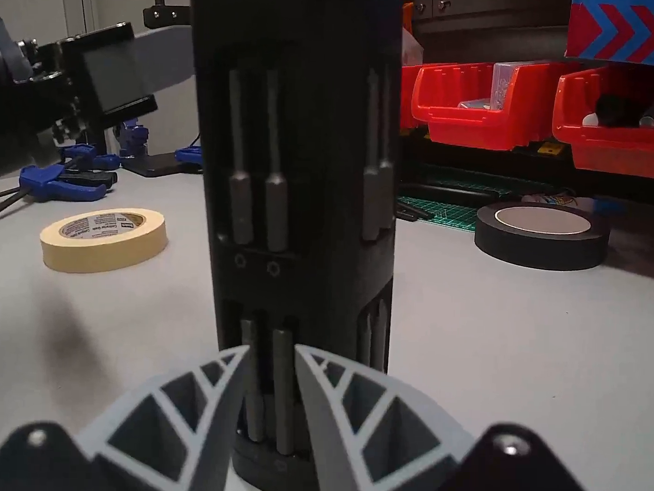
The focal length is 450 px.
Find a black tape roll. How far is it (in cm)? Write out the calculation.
Pixel: (552, 237)
Edges: (475, 228), (607, 243)
Span in the image = sqrt((607 - 475)^2 + (243 - 228)^2) = 133 px
Actual span ≈ 10.5 cm
Depth = focal length * actual span / span in the image = 450 * 10.5 / 133 = 35.5 cm
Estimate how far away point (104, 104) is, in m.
0.185
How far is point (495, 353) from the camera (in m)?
0.244
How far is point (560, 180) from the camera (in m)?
0.572
